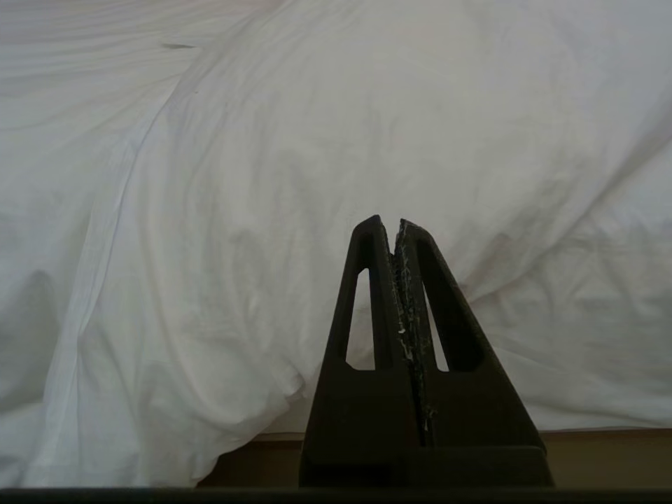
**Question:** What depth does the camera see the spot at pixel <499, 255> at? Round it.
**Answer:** Roughly 0.30 m from the viewpoint.

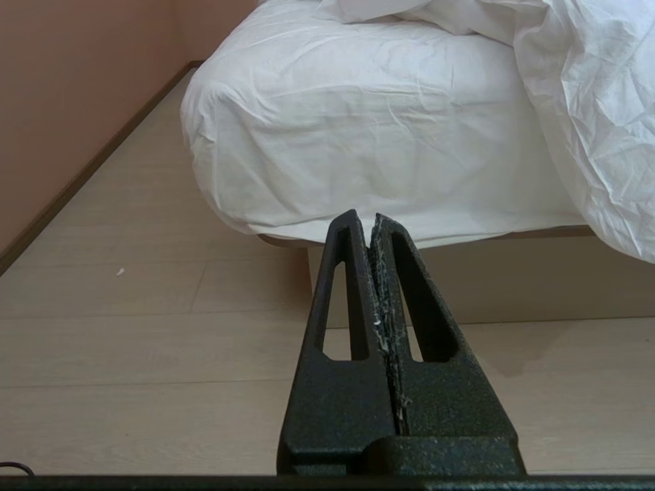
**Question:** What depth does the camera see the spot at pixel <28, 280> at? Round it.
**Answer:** Roughly 1.18 m from the viewpoint.

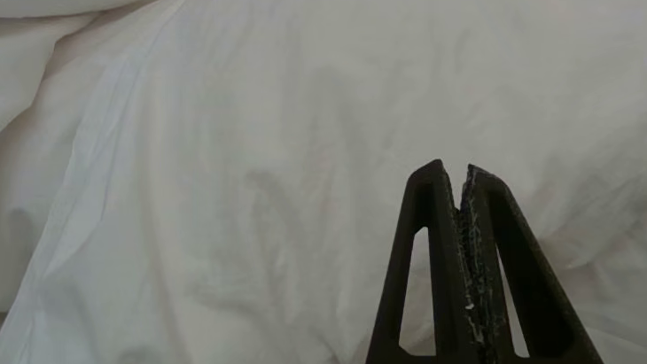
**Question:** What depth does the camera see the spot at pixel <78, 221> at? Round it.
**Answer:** Roughly 0.32 m from the viewpoint.

